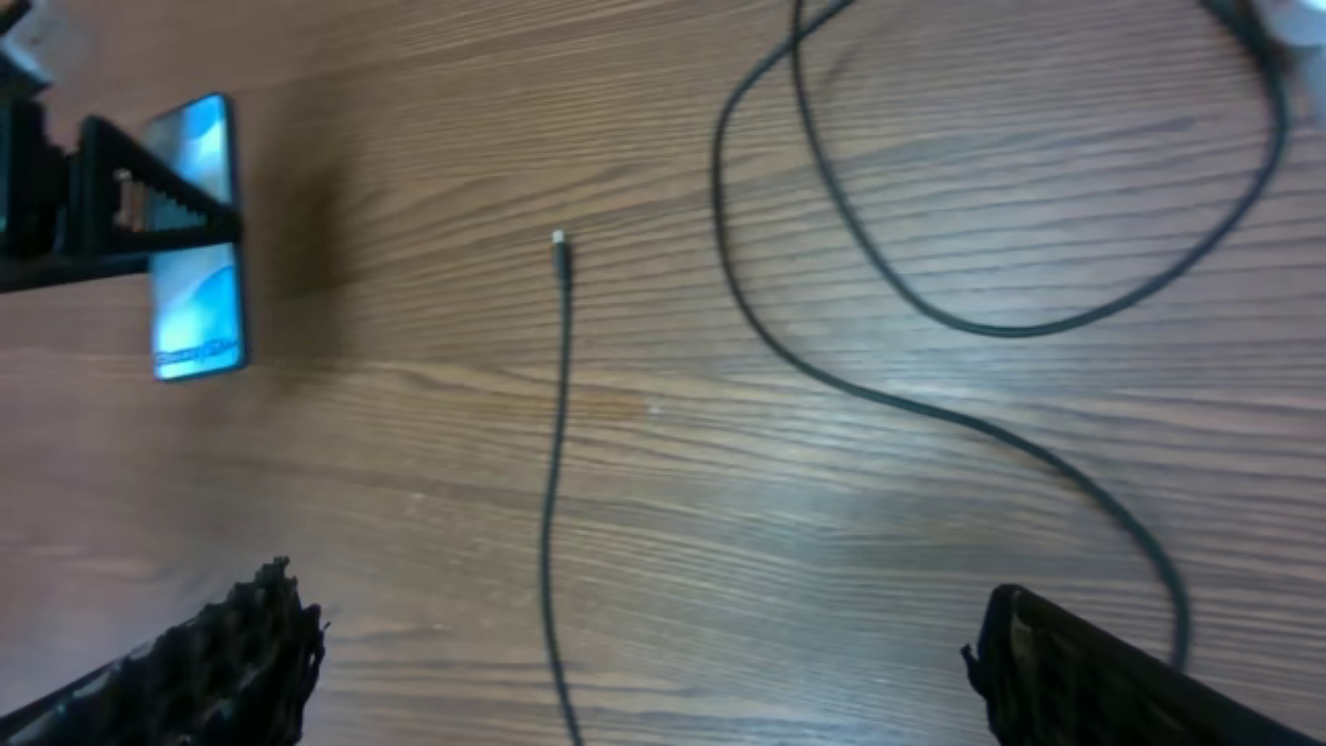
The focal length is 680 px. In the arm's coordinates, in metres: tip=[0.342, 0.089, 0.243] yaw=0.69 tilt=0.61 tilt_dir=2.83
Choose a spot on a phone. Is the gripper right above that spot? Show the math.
Phone: at (199, 345)
Spot straight below the gripper: (840, 479)
Offset right in the image: about -0.332 m
Offset up in the image: about 0.068 m
Image right, in the arm's axes = (cos(yaw), sin(yaw)) = (cos(0.69), sin(0.69)) = (0.771, 0.637)
Image up, in the arm's axes = (-sin(yaw), cos(yaw)) = (-0.637, 0.771)
Move = offset right * image right + offset up * image up = -0.332 * (0.771, 0.637) + 0.068 * (-0.637, 0.771) = (-0.299, -0.159) m
Goal = tip + move = (0.342, 0.089) + (-0.299, -0.159) = (0.043, -0.070) m
Length of the move = sqrt((-0.299)^2 + (-0.159)^2) = 0.339 m
Lined up (within 0.02 m)? 0.339 >= 0.02, so no
